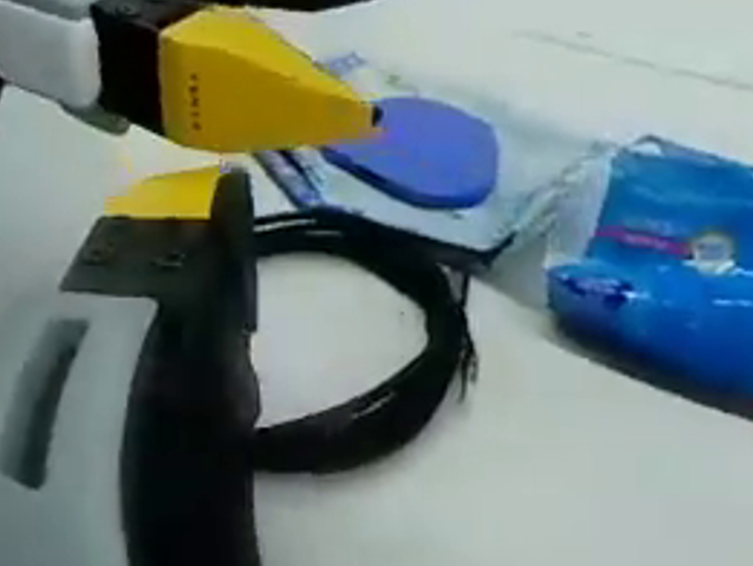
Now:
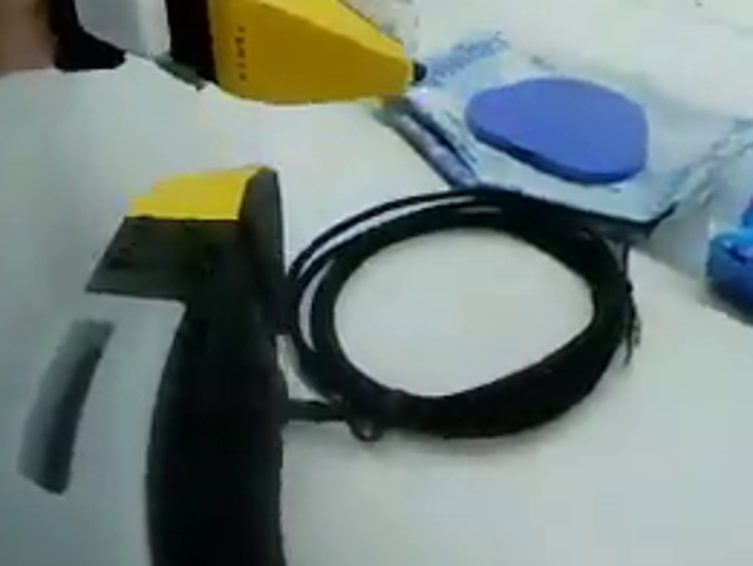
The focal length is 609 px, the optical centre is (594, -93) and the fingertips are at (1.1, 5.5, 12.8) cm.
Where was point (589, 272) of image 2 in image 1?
[424, 301]
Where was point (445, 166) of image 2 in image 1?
[292, 186]
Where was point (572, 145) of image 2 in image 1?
[419, 168]
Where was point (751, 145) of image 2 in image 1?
[596, 172]
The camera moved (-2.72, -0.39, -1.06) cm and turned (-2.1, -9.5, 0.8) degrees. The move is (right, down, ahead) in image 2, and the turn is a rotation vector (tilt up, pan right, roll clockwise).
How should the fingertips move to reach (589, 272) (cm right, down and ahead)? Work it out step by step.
Match in image 1: (424, 301)
Lens distortion: too large to triangulate
Depth: about 21.3 cm
Right of the camera: about -0.2 cm
Down from the camera: about 14.7 cm
Offset = (right, down, depth) - fingertips = (-0.2, 14.7, 21.3) - (1.1, 5.5, 12.8) = (-1.3, 9.2, 8.5) cm
Between the fingers? no
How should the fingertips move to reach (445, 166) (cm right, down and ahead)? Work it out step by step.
Match in image 1: (292, 186)
Lens distortion: too large to triangulate
Depth: about 28.6 cm
Right of the camera: about -7.7 cm
Down from the camera: about 13.3 cm
Offset = (right, down, depth) - fingertips = (-7.7, 13.3, 28.6) - (1.1, 5.5, 12.8) = (-8.8, 7.8, 15.8) cm
Between the fingers? no
